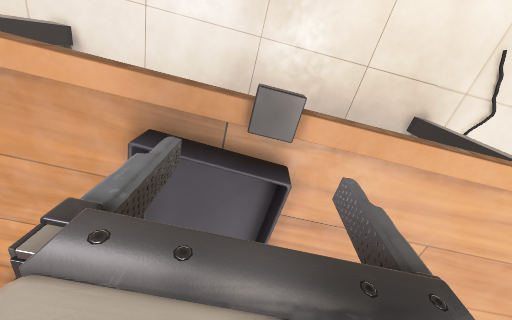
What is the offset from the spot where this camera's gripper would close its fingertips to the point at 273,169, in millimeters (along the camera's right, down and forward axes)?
(17, 4, 110)

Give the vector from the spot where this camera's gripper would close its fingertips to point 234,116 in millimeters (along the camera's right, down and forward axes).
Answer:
(-27, -56, 92)

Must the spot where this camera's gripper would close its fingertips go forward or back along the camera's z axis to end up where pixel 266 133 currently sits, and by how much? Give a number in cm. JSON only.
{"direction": "forward", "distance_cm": 8.0}

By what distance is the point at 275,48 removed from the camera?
883 millimetres

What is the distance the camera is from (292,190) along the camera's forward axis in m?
0.299

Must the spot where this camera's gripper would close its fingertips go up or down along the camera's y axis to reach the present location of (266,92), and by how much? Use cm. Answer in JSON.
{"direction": "up", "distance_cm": 7.3}

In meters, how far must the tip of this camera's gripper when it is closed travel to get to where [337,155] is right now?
0.157

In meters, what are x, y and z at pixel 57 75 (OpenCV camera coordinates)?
(-0.208, -0.089, 0.231)

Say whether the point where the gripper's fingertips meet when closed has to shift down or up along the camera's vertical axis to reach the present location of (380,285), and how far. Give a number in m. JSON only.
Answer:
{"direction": "down", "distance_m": 0.028}

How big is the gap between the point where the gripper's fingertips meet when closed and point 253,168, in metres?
0.098

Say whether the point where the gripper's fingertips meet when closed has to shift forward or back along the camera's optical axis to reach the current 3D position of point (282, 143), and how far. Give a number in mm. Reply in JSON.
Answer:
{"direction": "forward", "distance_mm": 117}

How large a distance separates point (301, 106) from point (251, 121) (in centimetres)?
5.2

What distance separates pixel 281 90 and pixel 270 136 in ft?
0.157

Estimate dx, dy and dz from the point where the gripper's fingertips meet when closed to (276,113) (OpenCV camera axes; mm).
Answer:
(17, -55, 71)

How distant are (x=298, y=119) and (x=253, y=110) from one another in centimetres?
4.7

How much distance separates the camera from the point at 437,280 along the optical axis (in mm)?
69

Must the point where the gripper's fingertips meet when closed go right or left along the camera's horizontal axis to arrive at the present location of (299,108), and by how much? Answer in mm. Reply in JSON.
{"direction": "right", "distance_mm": 40}

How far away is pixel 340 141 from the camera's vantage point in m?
0.253

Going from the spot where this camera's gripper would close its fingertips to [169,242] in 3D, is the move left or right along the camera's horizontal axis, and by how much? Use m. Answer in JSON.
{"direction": "left", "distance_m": 0.026}

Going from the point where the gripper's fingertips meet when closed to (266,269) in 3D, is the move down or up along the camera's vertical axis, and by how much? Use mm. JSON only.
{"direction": "down", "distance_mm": 21}
